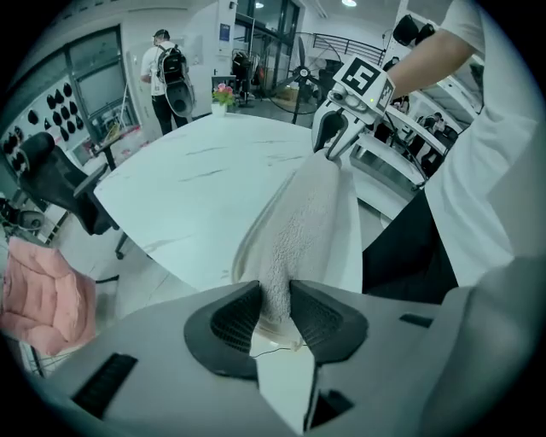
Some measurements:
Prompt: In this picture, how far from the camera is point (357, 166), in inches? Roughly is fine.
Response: From the viewpoint of this photo, point (357, 166) is 59 inches away.

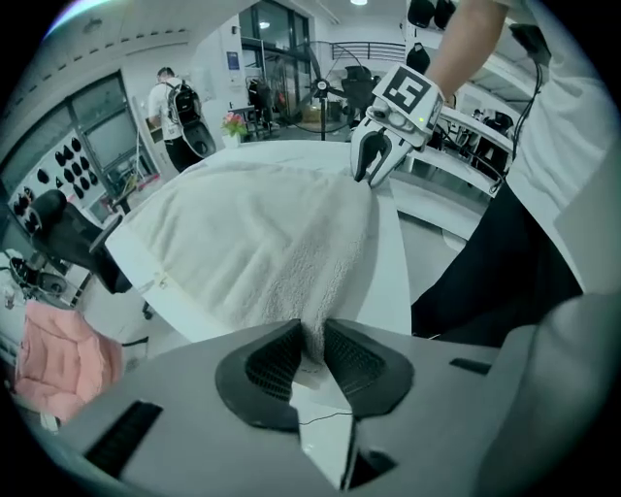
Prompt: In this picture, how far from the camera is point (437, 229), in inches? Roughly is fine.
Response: From the viewpoint of this photo, point (437, 229) is 47 inches away.

